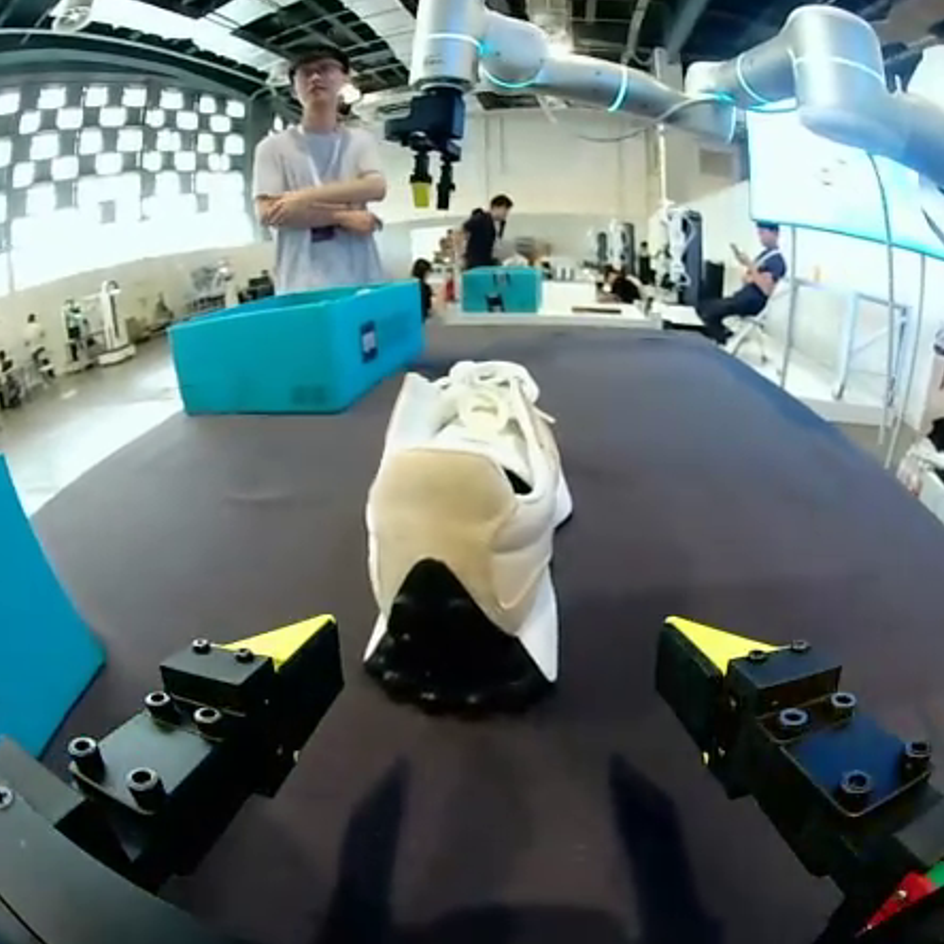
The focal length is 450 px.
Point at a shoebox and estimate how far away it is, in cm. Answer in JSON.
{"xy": [494, 290], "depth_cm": 162.3}
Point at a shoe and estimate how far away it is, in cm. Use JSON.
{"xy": [470, 498], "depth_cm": 15.4}
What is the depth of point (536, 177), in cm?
570.7
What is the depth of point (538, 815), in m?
0.131
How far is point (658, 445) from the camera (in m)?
0.437
